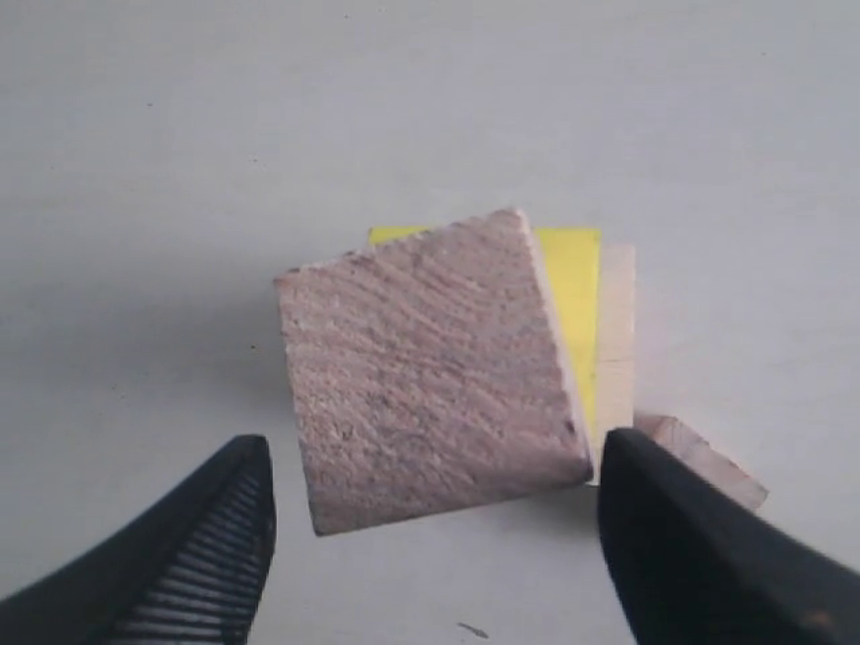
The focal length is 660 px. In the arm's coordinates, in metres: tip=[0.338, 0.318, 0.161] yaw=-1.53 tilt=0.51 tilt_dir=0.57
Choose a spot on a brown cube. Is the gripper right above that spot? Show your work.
Brown cube: pixel (432, 376)
Spot straight below the gripper: (436, 482)
Gap right in the image: about 0.000 m
Gap up in the image: about 0.019 m
Image right, in the arm's axes = (cos(yaw), sin(yaw)) = (cos(-1.53), sin(-1.53)) = (0.041, -0.999)
Image up, in the arm's axes = (-sin(yaw), cos(yaw)) = (0.999, 0.041)
Move = gap right * image right + gap up * image up = 0.000 * (0.041, -0.999) + 0.019 * (0.999, 0.041) = (0.019, 0.001) m
New position = tip + move = (0.338, 0.318) + (0.019, 0.001) = (0.357, 0.319) m
Distance to move = sqrt(0.019^2 + 0.001^2) = 0.019 m
Lined up (within 0.02 m)? 0.019 < 0.02, so yes
